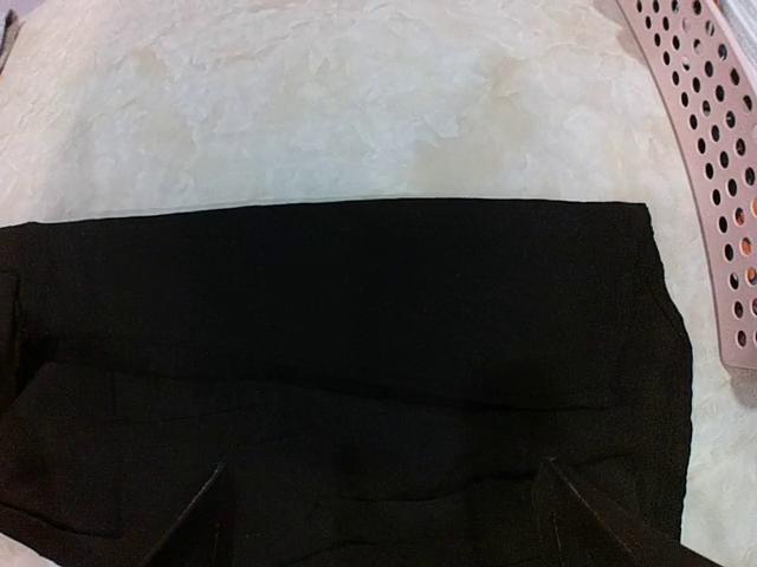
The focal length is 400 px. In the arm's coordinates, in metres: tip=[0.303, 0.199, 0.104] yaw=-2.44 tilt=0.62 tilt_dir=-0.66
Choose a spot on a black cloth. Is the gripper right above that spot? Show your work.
Black cloth: pixel (385, 360)
Where the gripper would land: (410, 429)
Offset right in the picture ≈ -0.013 m
Offset up in the picture ≈ 0.032 m
Picture right, in the arm's axes = (cos(yaw), sin(yaw)) = (cos(-2.44), sin(-2.44)) = (-0.764, -0.645)
Picture up, in the arm's axes = (-sin(yaw), cos(yaw)) = (0.645, -0.764)
Move = offset right * picture right + offset up * picture up = -0.013 * (-0.764, -0.645) + 0.032 * (0.645, -0.764) = (0.031, -0.016) m
Target = tip + move = (0.303, 0.199) + (0.031, -0.016) = (0.334, 0.183) m
Distance to move = sqrt(0.031^2 + (-0.016)^2) = 0.035 m
Lined up (within 0.02 m)? 0.035 >= 0.02, so no
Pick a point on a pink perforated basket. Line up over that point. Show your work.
Pink perforated basket: pixel (698, 62)
Where the gripper would land: (410, 429)
Offset right in the picture ≈ 0.162 m
Offset up in the picture ≈ 0.170 m
Picture right, in the arm's axes = (cos(yaw), sin(yaw)) = (cos(-2.44), sin(-2.44)) = (-0.764, -0.645)
Picture up, in the arm's axes = (-sin(yaw), cos(yaw)) = (0.645, -0.764)
Move = offset right * picture right + offset up * picture up = 0.162 * (-0.764, -0.645) + 0.170 * (0.645, -0.764) = (-0.014, -0.234) m
Target = tip + move = (0.303, 0.199) + (-0.014, -0.234) = (0.289, -0.035) m
Distance to move = sqrt((-0.014)^2 + (-0.234)^2) = 0.234 m
Lined up before moving (within 0.02 m)? 0.234 >= 0.02, so no
